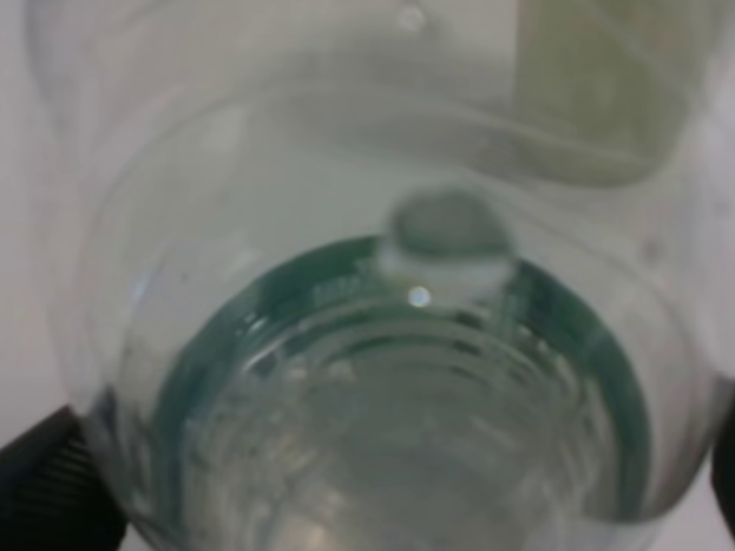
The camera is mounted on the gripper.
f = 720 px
- Let me know the depth of the spot at 13,317.
1: 175 millimetres
2: 257 millimetres
3: 81 millimetres
4: 119 millimetres
- 1
- what depth is the spot at 21,323 at
1: 174 millimetres
2: 85 millimetres
3: 122 millimetres
- 1
- Please tell me the depth of the spot at 26,250 as seen from the camera.
1: 45 millimetres
2: 402 millimetres
3: 94 millimetres
4: 194 millimetres
- 4
- The spot at 733,64 vs the spot at 20,382, which is nearer the lens?
1: the spot at 20,382
2: the spot at 733,64
- 1
